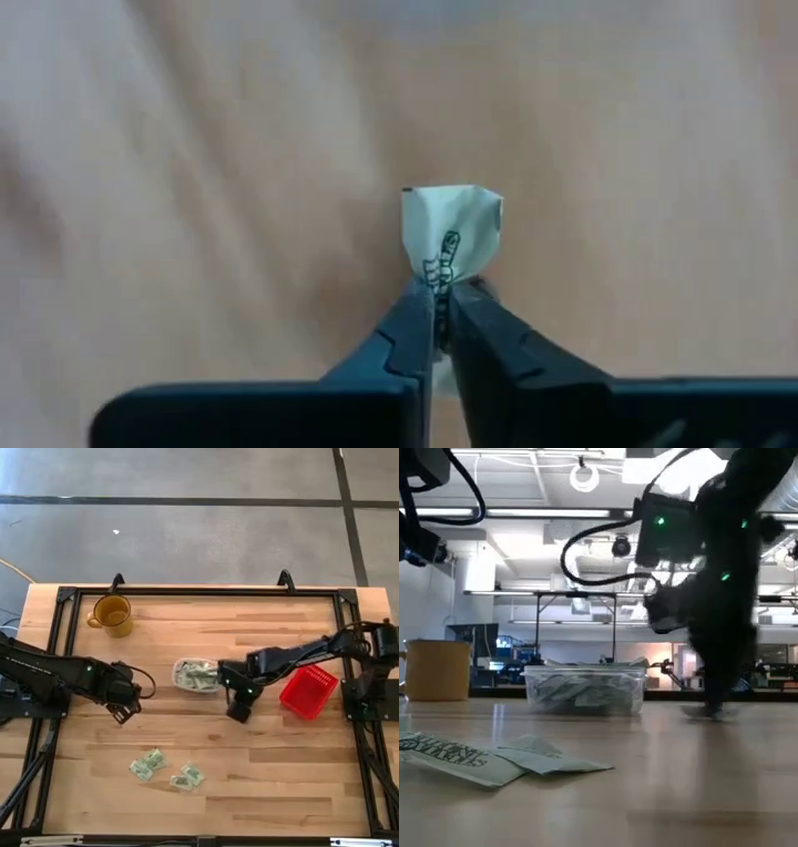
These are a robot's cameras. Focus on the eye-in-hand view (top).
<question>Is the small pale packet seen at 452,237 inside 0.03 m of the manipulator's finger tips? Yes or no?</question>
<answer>yes</answer>
